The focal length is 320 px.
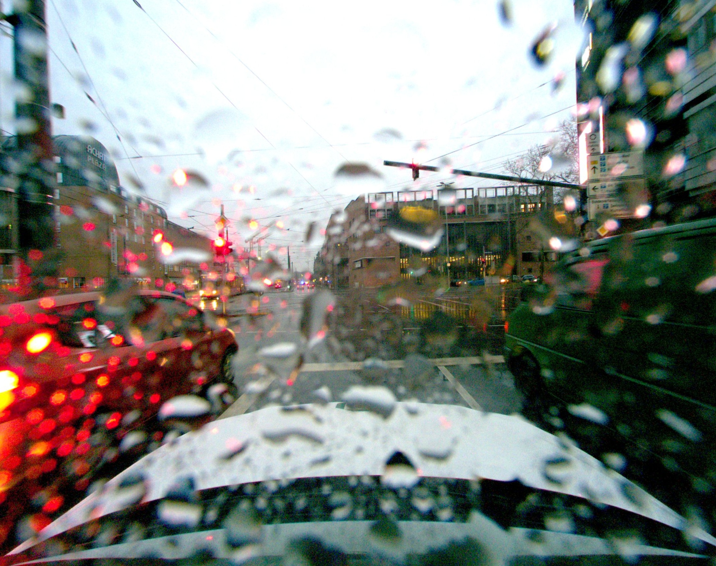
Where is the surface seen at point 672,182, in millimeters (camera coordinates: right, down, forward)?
(12641, -4005, 12924)

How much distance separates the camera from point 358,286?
73.5m

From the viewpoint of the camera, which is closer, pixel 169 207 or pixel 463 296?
pixel 169 207

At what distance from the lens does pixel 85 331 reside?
2.55 metres

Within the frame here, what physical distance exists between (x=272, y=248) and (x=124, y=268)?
59.4 m

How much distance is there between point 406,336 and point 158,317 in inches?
247

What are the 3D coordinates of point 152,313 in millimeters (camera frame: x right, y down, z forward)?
(-2107, 307, 3316)

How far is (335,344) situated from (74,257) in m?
5.12

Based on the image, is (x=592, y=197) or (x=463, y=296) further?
(x=463, y=296)

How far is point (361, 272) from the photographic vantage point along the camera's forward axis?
71083 millimetres

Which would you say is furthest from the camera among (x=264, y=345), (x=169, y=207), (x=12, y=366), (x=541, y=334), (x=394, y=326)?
(x=169, y=207)

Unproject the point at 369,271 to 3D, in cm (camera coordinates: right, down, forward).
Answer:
(254, -244, 6885)

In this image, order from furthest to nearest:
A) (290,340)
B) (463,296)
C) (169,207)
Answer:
(463,296), (169,207), (290,340)

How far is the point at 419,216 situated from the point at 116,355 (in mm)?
68592

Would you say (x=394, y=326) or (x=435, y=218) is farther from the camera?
(x=435, y=218)

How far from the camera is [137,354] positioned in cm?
297

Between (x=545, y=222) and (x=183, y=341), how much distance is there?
637 inches

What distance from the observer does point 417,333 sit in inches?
349

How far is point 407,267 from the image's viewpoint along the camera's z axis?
6803 cm

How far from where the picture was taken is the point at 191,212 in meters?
12.0

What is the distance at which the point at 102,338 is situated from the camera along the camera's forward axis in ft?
8.59

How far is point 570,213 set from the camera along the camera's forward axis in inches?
578

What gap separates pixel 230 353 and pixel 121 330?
181 centimetres
